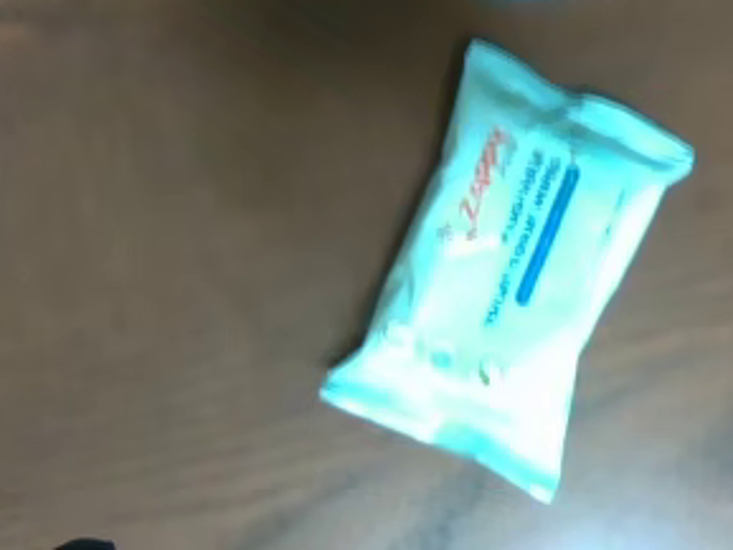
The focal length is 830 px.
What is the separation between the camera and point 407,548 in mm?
295

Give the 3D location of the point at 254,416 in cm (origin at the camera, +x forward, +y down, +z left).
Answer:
(30.2, 5.0, 3.8)

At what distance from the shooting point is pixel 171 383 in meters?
0.306

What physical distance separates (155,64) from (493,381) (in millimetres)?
163

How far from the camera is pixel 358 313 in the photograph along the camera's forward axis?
11.77 inches

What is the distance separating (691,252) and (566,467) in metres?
0.091

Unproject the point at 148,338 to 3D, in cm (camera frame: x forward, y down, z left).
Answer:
(30.7, 2.3, 7.5)

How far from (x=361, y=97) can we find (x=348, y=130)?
13mm

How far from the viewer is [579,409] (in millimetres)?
289

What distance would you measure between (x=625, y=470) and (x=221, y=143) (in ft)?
0.610

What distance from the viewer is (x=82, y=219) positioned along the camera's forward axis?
311 millimetres

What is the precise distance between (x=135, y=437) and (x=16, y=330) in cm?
5.5

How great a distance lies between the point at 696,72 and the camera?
0.288 m

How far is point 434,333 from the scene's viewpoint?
0.894 feet

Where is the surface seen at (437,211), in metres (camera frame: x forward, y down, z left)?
(0.276, -0.021, -0.024)

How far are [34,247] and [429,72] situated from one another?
15.2 centimetres

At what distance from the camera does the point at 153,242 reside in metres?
0.308

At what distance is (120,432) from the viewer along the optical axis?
307 mm
